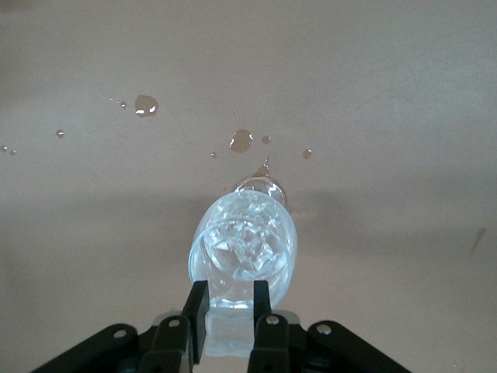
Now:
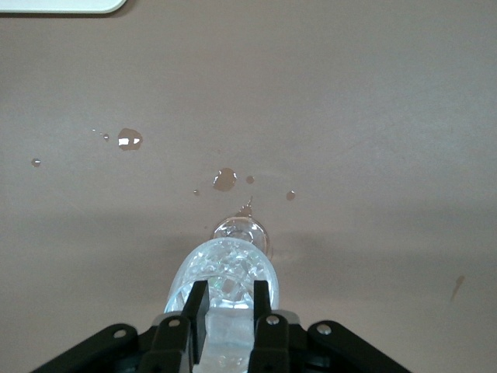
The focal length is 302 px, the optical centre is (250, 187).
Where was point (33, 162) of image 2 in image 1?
[58, 134]
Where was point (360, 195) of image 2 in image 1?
[378, 150]
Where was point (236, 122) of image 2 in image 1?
[249, 82]
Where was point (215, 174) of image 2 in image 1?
[231, 136]
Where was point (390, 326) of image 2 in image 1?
[409, 279]
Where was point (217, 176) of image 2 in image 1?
[233, 137]
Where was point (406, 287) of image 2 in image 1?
[425, 240]
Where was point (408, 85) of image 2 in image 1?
[429, 31]
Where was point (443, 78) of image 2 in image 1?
[468, 20]
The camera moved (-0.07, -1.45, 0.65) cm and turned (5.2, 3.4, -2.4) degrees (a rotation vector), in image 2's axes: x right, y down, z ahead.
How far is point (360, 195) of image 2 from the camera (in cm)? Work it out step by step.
Same point in image 1: (378, 150)
Lens distortion: small
With the camera's turn undone = (378, 150) rotated by (-5.2, -3.4, 2.4) degrees = (357, 183)
Shift in y = 183 - 195 = -12 px
Pixels from centre = 183 - 187 = -4 px
Depth = (focal length * move down - pixels from centre * move ahead) / shift = (302 * (-1.45) - (-4) * 0.65) / (-12) = (-437.9 - (-2.6)) / (-12) = -435.3 / (-12) = 36.3 cm
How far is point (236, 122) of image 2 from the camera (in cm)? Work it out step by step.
Same point in image 1: (249, 82)
Lens distortion: small
With the camera's turn undone = (249, 82) rotated by (-5.2, -3.4, 2.4) degrees = (235, 111)
Shift in y = 111 - 122 = -11 px
Pixels from centre = 111 - 187 = -76 px
Depth = (focal length * move down - pixels from centre * move ahead) / shift = (302 * (-1.45) - (-76) * 0.65) / (-11) = (-437.9 - (-49.4)) / (-11) = -388.5 / (-11) = 35.3 cm
